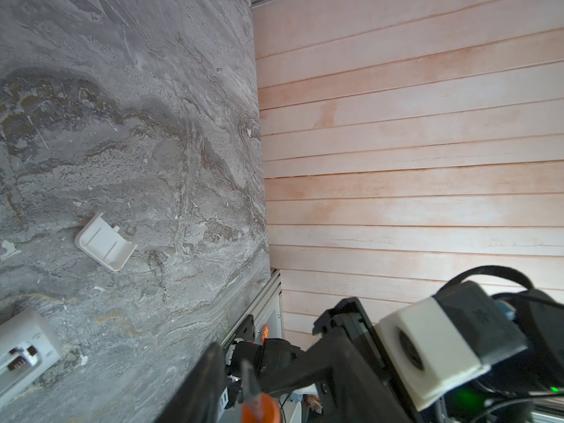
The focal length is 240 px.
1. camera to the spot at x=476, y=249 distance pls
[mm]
Around 602mm
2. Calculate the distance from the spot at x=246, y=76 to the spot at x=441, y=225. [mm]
Around 595mm
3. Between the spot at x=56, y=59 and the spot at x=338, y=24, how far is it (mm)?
Around 594mm
